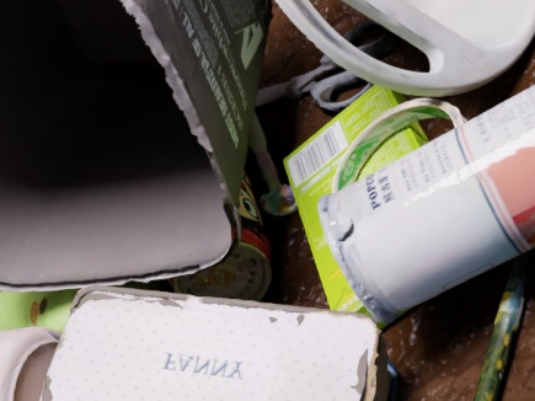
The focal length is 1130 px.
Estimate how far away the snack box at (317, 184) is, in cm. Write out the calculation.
Endpoints: (405, 97), (329, 307)
Actual size ≈ 12.9 cm
Size in the image = √((405 − 329)² + (307 − 97)²) = 223 px
Distance from the camera = focal length × actual size ÷ size in the image = 1130 × 12.9 ÷ 223 = 65.4 cm
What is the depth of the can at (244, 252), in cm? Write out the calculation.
Endpoints: (249, 179), (173, 290)
Actual size ≈ 8.4 cm
Size in the image = √((249 − 173)² + (290 − 179)²) = 135 px
Distance from the camera = focal length × actual size ÷ size in the image = 1130 × 8.4 ÷ 135 = 70.3 cm
